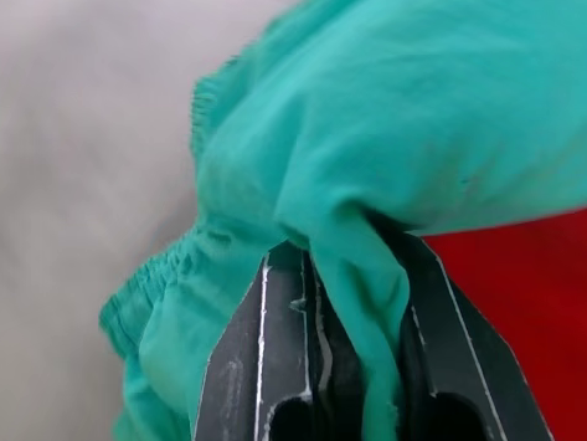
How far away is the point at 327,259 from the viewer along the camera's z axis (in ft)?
0.223

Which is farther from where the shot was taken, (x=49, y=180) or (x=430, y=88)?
(x=49, y=180)

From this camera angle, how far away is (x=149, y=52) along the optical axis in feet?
0.967

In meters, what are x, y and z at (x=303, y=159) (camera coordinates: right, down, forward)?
(0.001, -0.009, 0.073)

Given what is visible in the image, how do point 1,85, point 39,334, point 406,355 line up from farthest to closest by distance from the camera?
point 1,85, point 39,334, point 406,355

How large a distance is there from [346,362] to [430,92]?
0.041m

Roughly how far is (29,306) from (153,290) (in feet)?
0.405

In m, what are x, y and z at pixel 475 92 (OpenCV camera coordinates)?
(0.028, -0.020, 0.074)

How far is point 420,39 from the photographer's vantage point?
0.256ft

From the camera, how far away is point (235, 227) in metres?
0.120

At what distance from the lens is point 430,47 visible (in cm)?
7.7

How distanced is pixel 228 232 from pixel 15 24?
0.990 feet

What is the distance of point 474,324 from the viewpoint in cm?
6.4

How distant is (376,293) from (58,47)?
318 mm

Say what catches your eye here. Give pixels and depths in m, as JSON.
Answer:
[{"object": "shorts", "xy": [421, 132], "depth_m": 0.071}]

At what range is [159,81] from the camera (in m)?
0.285

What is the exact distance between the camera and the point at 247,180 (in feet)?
0.288
